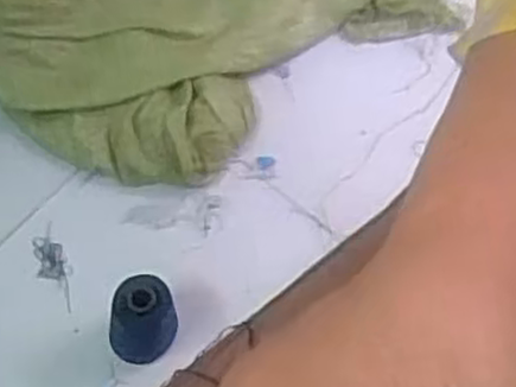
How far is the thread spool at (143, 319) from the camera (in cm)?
78.2
